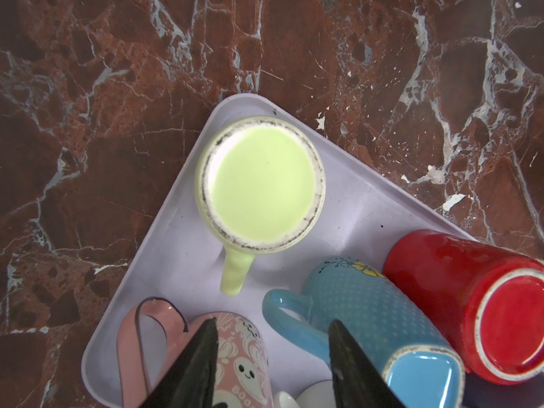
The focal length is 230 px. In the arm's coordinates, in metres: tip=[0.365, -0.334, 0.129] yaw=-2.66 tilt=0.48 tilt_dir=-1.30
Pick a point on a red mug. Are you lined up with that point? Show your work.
Red mug: at (490, 296)
Going straight down, the gripper lands at: (260, 262)
Gap right in the image ≈ 0.140 m
Gap up in the image ≈ -0.004 m
Image right, in the arm's axes = (cos(yaw), sin(yaw)) = (cos(-2.66), sin(-2.66)) = (-0.886, -0.463)
Image up, in the arm's axes = (-sin(yaw), cos(yaw)) = (0.463, -0.886)
Move = gap right * image right + gap up * image up = 0.140 * (-0.886, -0.463) + (-0.004) * (0.463, -0.886) = (-0.126, -0.061) m
Goal = tip + move = (0.365, -0.334) + (-0.126, -0.061) = (0.239, -0.395) m
Distance to move = sqrt((-0.126)^2 + (-0.061)^2) = 0.140 m
Lined up (within 0.02 m)? 0.140 >= 0.02, so no
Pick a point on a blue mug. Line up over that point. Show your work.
Blue mug: at (347, 292)
Going straight down, the gripper lands at: (260, 262)
Gap right in the image ≈ 0.061 m
Gap up in the image ≈ -0.009 m
Image right, in the arm's axes = (cos(yaw), sin(yaw)) = (cos(-2.66), sin(-2.66)) = (-0.886, -0.463)
Image up, in the arm's axes = (-sin(yaw), cos(yaw)) = (0.463, -0.886)
Move = gap right * image right + gap up * image up = 0.061 * (-0.886, -0.463) + (-0.009) * (0.463, -0.886) = (-0.058, -0.020) m
Goal = tip + move = (0.365, -0.334) + (-0.058, -0.020) = (0.307, -0.354) m
Distance to move = sqrt((-0.058)^2 + (-0.020)^2) = 0.061 m
Lined up before moving (within 0.02 m)? 0.061 >= 0.02, so no
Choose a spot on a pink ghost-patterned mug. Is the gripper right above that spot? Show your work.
Pink ghost-patterned mug: at (242, 388)
Going straight down, the gripper lands at: (260, 262)
Gap right in the image ≈ -0.014 m
Gap up in the image ≈ -0.053 m
Image right, in the arm's axes = (cos(yaw), sin(yaw)) = (cos(-2.66), sin(-2.66)) = (-0.886, -0.463)
Image up, in the arm's axes = (-sin(yaw), cos(yaw)) = (0.463, -0.886)
Move = gap right * image right + gap up * image up = -0.014 * (-0.886, -0.463) + (-0.053) * (0.463, -0.886) = (-0.012, 0.053) m
Goal = tip + move = (0.365, -0.334) + (-0.012, 0.053) = (0.353, -0.281) m
Distance to move = sqrt((-0.012)^2 + 0.053^2) = 0.054 m
Lined up (within 0.02 m)? 0.054 >= 0.02, so no
